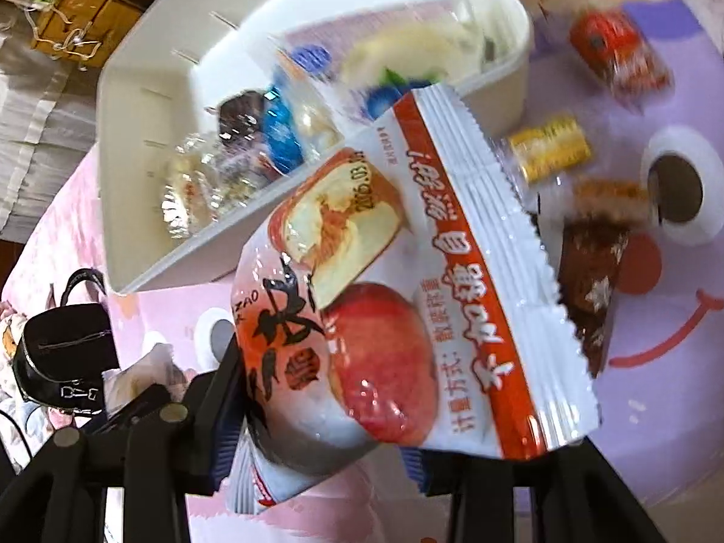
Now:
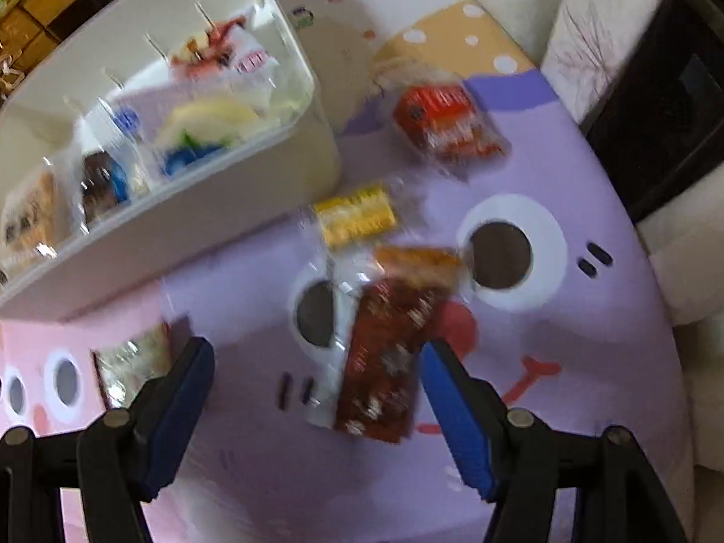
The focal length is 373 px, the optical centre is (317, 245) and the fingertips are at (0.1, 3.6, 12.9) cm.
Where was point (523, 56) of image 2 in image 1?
out of view
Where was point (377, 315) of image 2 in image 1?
[582, 250]
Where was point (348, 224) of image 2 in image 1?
[547, 157]
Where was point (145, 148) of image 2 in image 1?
[341, 88]
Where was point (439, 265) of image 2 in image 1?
[633, 198]
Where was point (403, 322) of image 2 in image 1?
[607, 257]
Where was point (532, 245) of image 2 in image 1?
[701, 179]
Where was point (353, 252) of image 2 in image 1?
[552, 186]
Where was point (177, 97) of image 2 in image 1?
[356, 28]
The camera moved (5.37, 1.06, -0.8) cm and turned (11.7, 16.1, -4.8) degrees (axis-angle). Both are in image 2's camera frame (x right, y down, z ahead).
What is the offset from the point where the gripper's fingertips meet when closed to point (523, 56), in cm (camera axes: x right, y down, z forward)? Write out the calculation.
Same point in image 1: out of view, so can't triangulate
Estimated depth ≈ 21.8 cm
Right of the camera ≈ 15.2 cm
Down from the camera ≈ -13.9 cm
Offset = (right, down, depth) - fingertips = (15.2, -13.9, 21.8) - (0.1, 3.6, 12.9) = (15.1, -17.5, 8.9) cm
Between the fingers? no
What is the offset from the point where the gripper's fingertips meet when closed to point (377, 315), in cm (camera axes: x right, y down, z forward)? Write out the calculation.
Same point in image 1: (582, 250)
Lens distortion: too large to triangulate
Estimated depth ≈ 18.6 cm
Right of the camera ≈ 3.1 cm
Down from the camera ≈ 3.6 cm
Offset = (right, down, depth) - fingertips = (3.1, 3.6, 18.6) - (0.1, 3.6, 12.9) = (3.0, 0.0, 5.7) cm
Between the fingers? no
